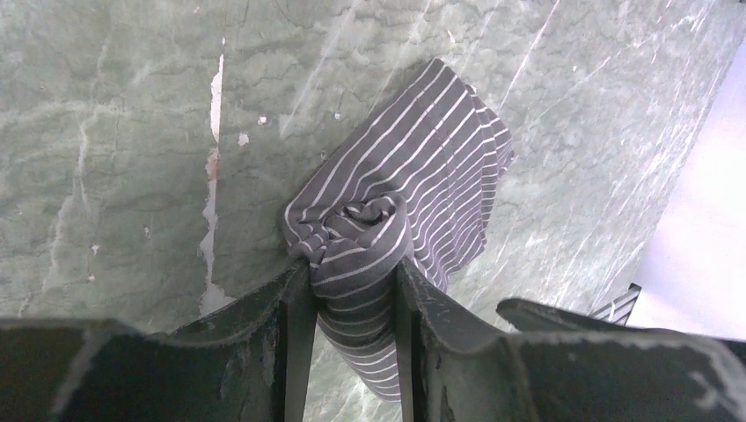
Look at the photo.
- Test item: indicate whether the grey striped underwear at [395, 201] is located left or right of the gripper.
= right
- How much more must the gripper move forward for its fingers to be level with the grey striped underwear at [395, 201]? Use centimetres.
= 0.6
